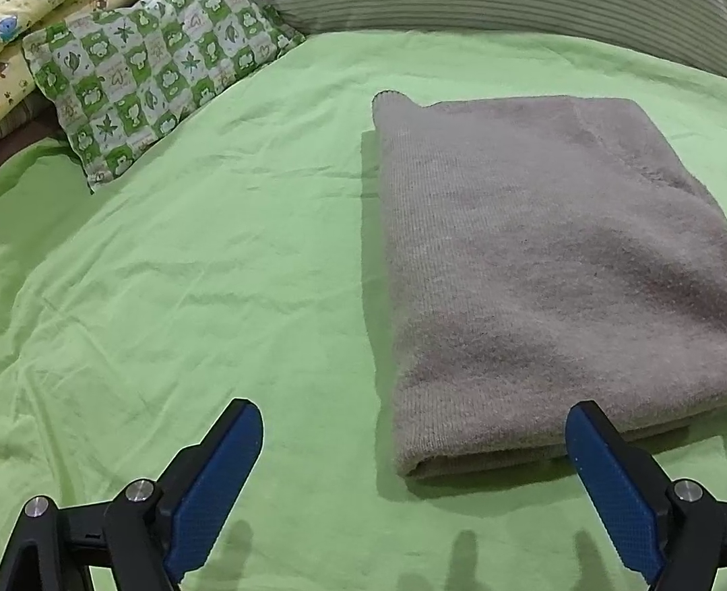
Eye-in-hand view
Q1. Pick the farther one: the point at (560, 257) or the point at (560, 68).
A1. The point at (560, 68)

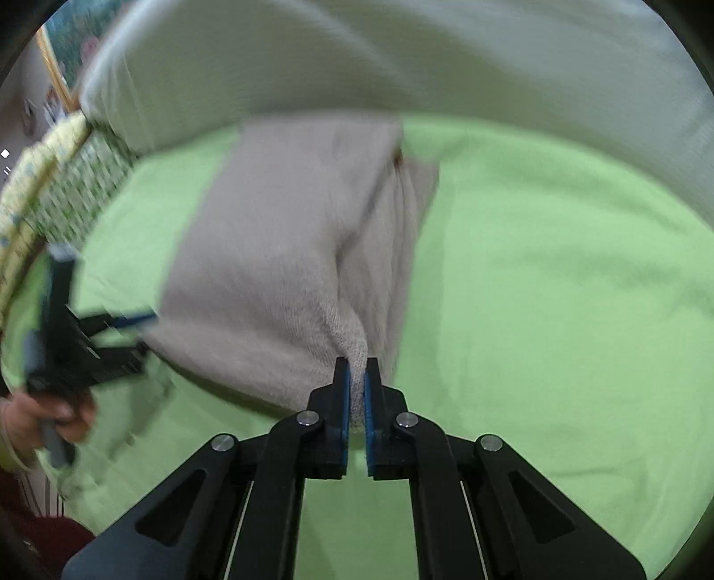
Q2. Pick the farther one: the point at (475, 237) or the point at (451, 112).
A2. The point at (451, 112)

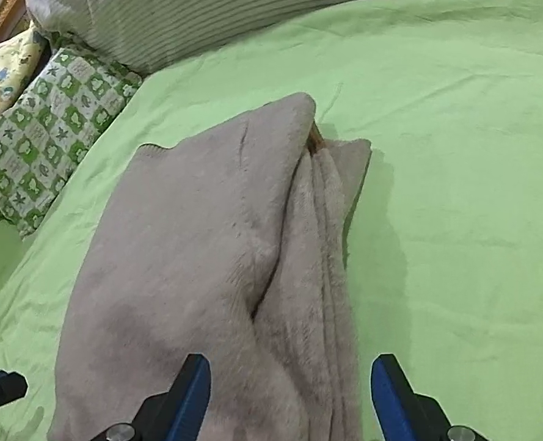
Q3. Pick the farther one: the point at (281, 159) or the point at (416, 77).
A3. The point at (416, 77)

